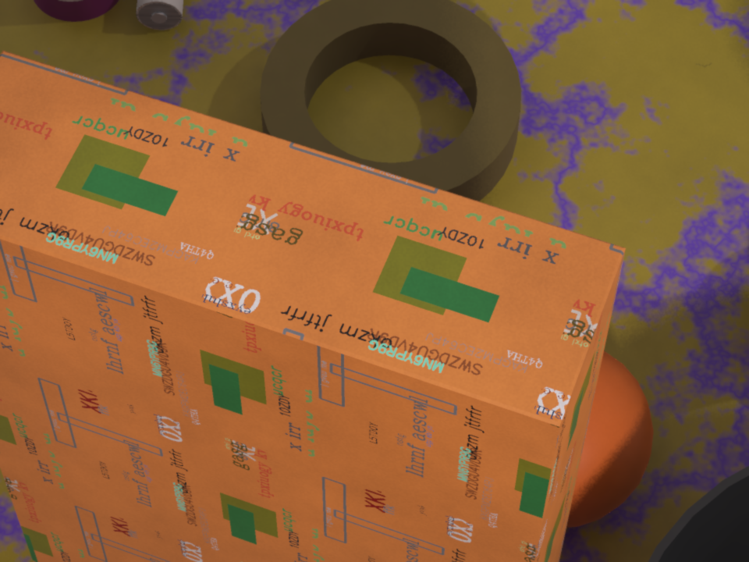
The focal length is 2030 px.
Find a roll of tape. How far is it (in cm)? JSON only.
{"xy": [413, 37], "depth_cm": 91.8}
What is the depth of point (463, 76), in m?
0.92
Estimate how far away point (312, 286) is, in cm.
54.9
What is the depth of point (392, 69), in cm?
92.8
